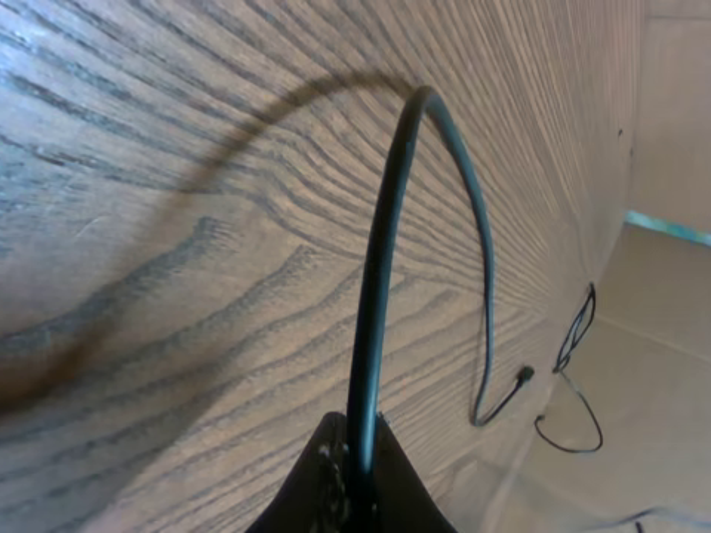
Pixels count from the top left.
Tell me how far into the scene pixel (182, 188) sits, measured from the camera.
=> approx. 8.0 centimetres
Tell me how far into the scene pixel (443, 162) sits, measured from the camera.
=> approx. 16.0 centimetres
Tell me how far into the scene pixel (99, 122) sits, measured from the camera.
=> approx. 6.5 centimetres
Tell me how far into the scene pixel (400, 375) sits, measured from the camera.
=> approx. 19.9 centimetres
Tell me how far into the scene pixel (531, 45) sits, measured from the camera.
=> approx. 18.9 centimetres
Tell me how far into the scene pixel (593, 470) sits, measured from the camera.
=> approx. 99.6 centimetres
